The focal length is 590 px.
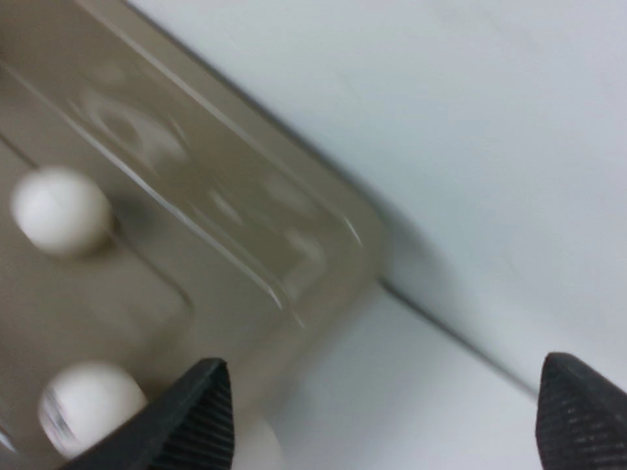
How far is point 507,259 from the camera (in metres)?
0.25

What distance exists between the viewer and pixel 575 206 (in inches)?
7.70

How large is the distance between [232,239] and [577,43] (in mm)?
215

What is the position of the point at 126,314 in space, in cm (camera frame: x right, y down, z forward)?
(-9.2, 4.0, 30.4)

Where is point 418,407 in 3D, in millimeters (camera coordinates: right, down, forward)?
(55, 91, 308)

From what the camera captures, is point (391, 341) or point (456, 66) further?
point (391, 341)

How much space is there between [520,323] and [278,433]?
5.19 inches

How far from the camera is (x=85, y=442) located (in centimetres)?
26.6

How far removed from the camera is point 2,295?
11.81 inches

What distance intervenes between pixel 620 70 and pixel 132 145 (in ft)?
0.85

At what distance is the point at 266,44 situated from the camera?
243 mm

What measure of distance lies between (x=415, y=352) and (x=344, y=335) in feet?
0.13

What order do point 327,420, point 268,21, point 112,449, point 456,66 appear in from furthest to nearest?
point 327,420 → point 268,21 → point 456,66 → point 112,449

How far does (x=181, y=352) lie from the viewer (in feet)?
0.98

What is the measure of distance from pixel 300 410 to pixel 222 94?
15.8 cm

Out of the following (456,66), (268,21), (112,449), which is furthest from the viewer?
(268,21)

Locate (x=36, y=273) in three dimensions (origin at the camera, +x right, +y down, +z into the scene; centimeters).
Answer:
(-13.6, 1.9, 30.9)

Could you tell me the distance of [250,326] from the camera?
0.30 metres

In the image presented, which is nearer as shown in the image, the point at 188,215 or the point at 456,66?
the point at 456,66

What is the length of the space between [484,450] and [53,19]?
11.88 inches

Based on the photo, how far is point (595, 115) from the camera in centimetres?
16.3

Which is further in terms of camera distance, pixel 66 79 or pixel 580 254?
pixel 66 79

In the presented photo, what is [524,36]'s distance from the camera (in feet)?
0.52
